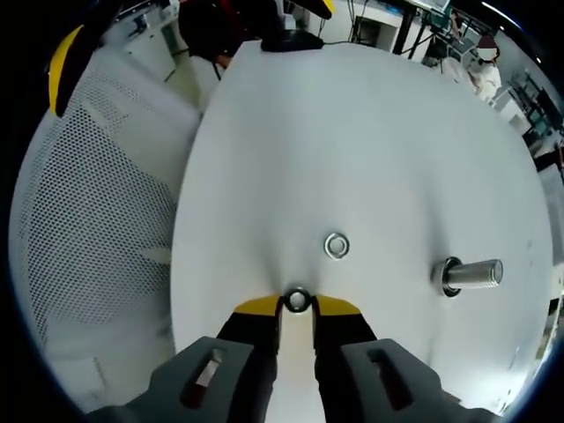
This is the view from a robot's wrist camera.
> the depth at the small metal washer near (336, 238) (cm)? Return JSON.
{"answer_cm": 13.1}
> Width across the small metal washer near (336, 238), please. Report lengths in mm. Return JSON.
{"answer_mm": 19}
